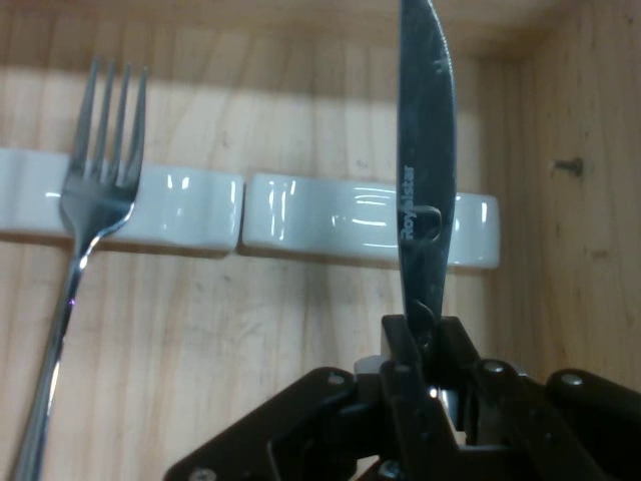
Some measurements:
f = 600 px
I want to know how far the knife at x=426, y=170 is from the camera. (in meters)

It's roughly 0.169 m from the lens.

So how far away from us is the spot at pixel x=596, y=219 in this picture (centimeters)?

Looks like 23.8 cm.

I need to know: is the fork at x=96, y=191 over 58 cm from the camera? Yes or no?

no

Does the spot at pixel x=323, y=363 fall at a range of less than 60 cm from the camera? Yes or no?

yes

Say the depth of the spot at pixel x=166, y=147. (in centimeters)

I'd say 26.8 cm.

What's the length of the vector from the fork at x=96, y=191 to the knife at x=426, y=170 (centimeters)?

I'd say 14.1 cm.

